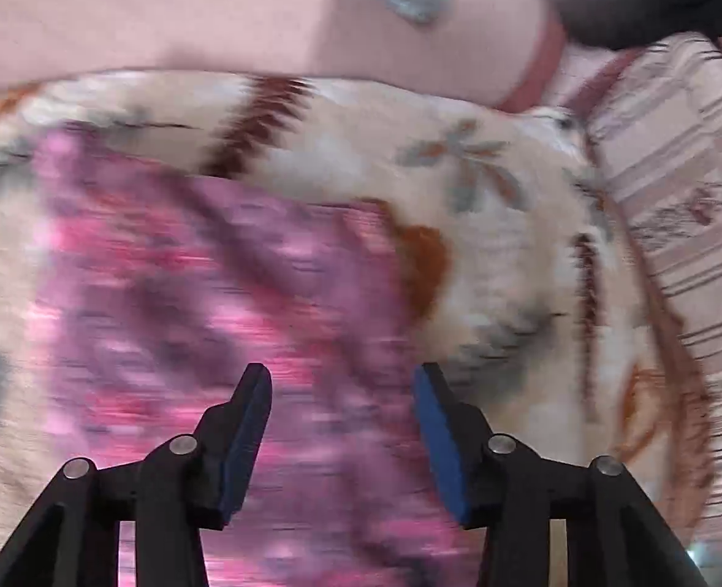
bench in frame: N.
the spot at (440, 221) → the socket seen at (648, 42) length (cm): Socket not visible.
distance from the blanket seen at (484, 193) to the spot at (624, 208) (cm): 30
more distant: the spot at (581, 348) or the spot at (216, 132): spot at (581, 348)
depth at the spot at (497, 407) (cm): 25
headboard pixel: Not in view.
